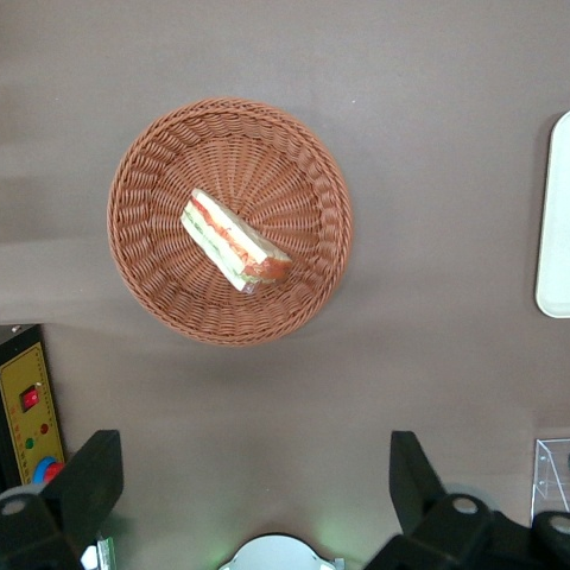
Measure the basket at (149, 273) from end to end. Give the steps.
True size ≈ 29.3 cm
Opposite edges: (129, 148), (331, 294)
Apparent size = √((331 - 129)² + (294 - 148)²) = 249 px
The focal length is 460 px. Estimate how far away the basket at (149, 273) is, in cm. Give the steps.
Depth = focal length × true size / apparent size = 460 × 29.3 / 249 = 54.1 cm
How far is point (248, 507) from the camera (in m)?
0.70
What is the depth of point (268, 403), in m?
0.66
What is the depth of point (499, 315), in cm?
62.3
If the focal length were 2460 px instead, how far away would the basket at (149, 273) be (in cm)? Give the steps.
Depth = focal length × true size / apparent size = 2460 × 29.3 / 249 = 289.5 cm
